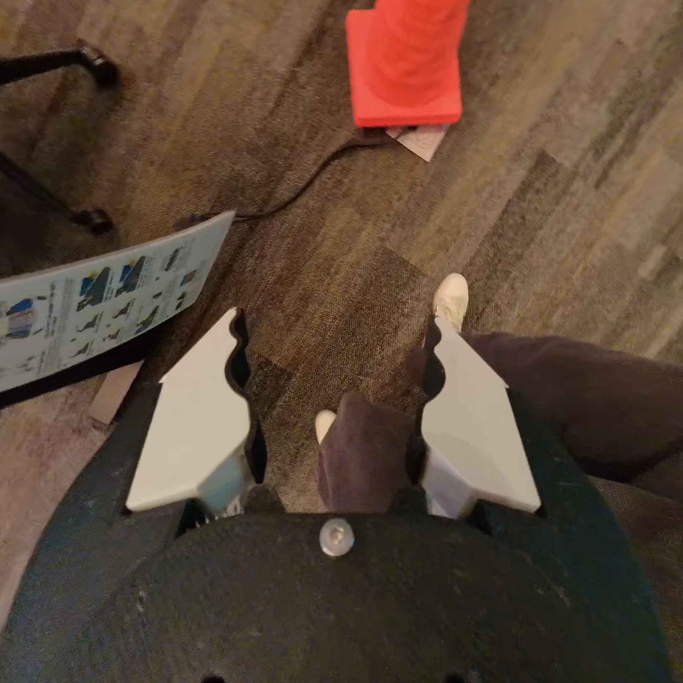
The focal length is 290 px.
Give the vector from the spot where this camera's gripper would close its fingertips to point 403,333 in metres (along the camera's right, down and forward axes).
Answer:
(0.202, -0.013, 0.786)

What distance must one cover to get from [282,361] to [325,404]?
0.666ft

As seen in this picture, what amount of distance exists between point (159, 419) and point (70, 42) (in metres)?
1.26

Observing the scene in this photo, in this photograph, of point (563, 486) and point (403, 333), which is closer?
point (563, 486)

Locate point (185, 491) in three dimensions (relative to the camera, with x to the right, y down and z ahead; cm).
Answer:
(-3.3, 3.2, 6.1)

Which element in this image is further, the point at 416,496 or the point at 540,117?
the point at 540,117

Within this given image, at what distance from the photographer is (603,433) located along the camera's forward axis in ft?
0.80

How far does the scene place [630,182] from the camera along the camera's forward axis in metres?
0.90

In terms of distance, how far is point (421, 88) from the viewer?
28.37 inches

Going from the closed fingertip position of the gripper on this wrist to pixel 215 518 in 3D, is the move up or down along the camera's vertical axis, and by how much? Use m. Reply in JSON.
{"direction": "down", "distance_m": 0.054}

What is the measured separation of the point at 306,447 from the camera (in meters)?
0.98

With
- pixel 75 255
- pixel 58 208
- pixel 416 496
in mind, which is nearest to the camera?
pixel 416 496

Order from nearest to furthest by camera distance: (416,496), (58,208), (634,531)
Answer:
1. (416,496)
2. (634,531)
3. (58,208)

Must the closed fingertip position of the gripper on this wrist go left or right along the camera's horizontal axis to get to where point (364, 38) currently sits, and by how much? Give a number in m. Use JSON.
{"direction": "right", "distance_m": 0.061}

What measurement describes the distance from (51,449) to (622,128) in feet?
6.76

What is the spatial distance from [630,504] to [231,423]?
0.23 metres

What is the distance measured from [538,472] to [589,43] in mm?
1356

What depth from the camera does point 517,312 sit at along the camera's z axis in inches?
37.28

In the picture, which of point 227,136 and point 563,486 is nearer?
point 563,486

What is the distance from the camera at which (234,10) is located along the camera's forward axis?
2.537ft

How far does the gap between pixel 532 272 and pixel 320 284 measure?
687 mm

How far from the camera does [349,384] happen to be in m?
0.96

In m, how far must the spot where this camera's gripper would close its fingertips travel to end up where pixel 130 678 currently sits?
0.13

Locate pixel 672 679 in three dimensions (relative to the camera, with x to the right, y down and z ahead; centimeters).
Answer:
(4.6, 4.7, 4.0)

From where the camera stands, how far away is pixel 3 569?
3.258 ft

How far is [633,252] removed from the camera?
93.6 centimetres

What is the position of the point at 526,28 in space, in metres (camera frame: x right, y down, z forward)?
(0.527, -0.890, 0.816)
